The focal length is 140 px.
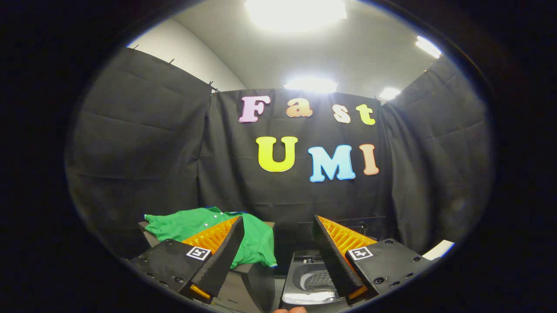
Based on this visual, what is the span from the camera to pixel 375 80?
1.931 metres

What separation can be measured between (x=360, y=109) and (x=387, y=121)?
12.75 inches

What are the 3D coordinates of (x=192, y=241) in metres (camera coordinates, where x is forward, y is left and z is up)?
(0.079, 0.072, -0.073)

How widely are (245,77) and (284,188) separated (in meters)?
2.584

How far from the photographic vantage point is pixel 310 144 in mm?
1101

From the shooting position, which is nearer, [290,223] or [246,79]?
[290,223]

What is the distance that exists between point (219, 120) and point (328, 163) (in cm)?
97.9

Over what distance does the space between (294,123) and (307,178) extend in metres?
0.529

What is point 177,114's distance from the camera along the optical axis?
80.5 cm

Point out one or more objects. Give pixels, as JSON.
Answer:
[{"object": "dark stand", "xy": [254, 271]}]

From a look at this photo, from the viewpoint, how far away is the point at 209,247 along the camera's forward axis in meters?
0.078

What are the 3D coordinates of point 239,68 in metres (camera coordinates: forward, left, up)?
(1.988, 0.793, 1.981)

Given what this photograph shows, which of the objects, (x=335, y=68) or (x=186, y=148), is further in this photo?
(x=335, y=68)

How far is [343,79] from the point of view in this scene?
217.4 cm

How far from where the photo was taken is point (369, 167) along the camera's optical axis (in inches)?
40.92

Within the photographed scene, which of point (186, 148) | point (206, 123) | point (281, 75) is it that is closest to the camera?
point (186, 148)

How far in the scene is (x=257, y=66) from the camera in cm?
197.5

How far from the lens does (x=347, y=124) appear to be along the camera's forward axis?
1.135 meters
